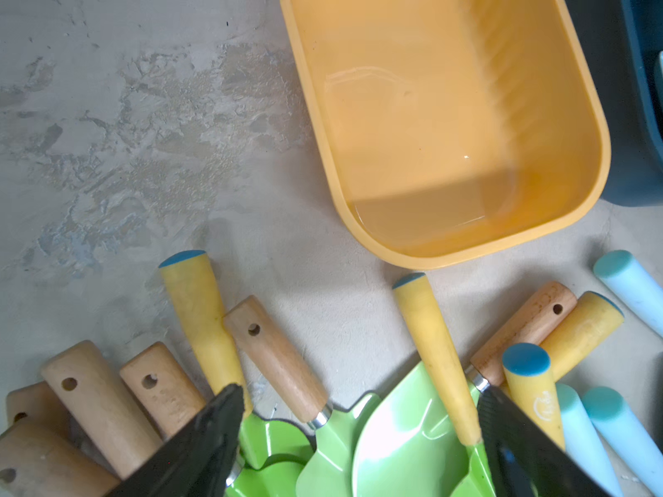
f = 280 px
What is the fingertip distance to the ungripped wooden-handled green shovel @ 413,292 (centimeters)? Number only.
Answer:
8.9
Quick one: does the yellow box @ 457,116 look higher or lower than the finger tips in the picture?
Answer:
Higher.
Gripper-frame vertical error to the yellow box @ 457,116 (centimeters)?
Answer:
7.3 up
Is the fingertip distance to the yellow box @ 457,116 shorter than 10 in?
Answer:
Yep.
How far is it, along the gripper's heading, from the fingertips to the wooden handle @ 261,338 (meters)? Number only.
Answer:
0.060
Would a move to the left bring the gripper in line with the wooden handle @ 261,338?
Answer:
Yep.
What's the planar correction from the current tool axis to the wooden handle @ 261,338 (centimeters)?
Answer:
6.5 to the left, 3.3 down
